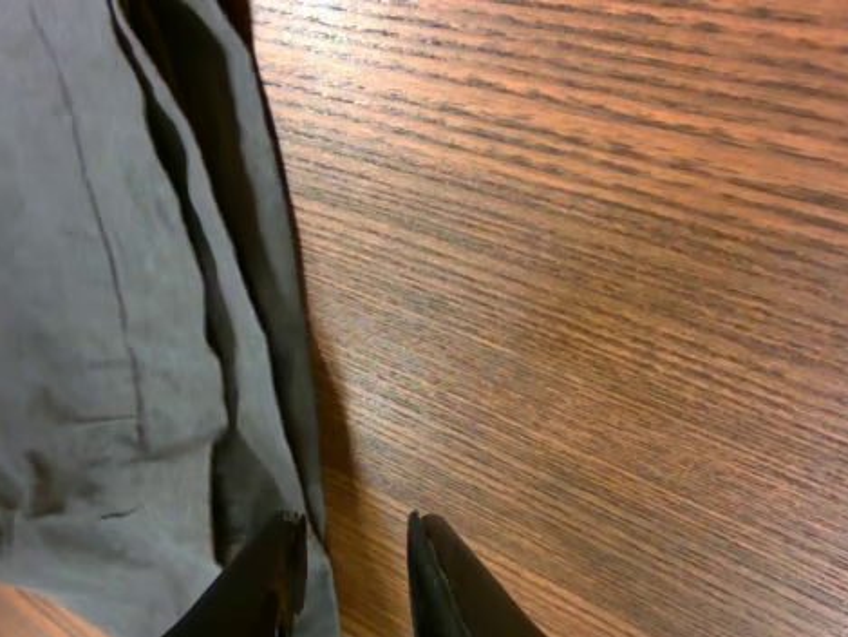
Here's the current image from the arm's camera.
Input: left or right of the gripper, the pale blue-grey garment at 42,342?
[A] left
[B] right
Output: [A] left
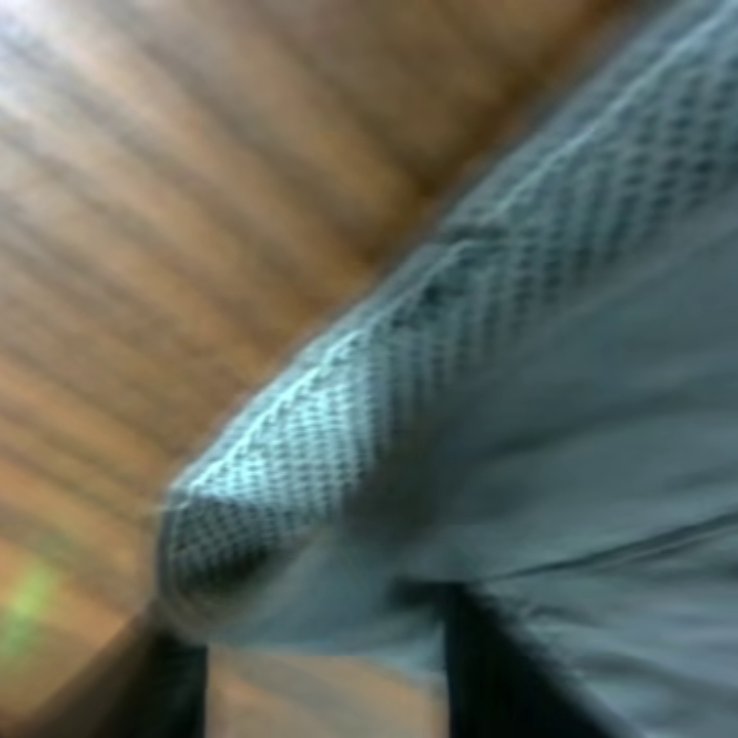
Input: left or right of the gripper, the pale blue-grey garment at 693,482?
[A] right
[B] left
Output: [A] right
